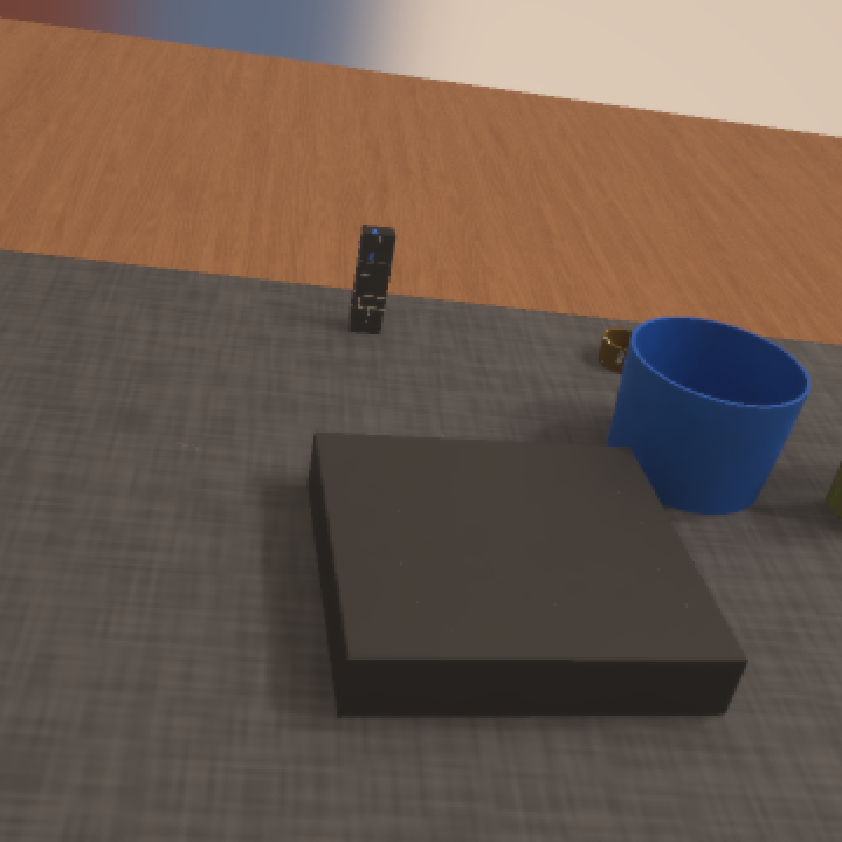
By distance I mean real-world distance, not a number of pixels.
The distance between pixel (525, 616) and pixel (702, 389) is 27.4 centimetres.
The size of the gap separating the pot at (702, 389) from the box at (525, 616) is 1.4 centimetres.
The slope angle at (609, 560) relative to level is 0 deg.
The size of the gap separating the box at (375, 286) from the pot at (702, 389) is 16.9 centimetres.
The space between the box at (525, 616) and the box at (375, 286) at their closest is 17.6 centimetres.
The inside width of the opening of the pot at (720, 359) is 9.9 centimetres.
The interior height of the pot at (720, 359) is 7.2 centimetres.
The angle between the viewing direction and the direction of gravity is 59 deg.
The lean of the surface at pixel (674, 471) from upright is 4 deg.
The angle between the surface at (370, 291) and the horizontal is 90 deg.
